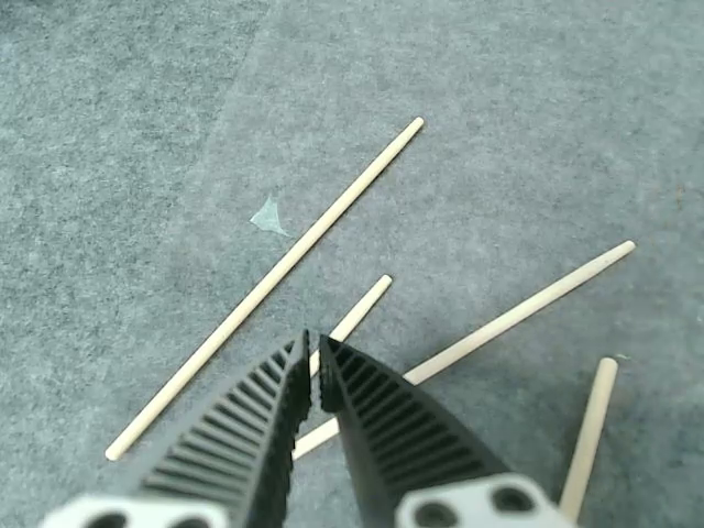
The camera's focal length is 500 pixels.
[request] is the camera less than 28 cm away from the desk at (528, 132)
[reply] Yes.
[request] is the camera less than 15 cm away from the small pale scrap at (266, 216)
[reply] No.
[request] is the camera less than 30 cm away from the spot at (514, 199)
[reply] Yes.
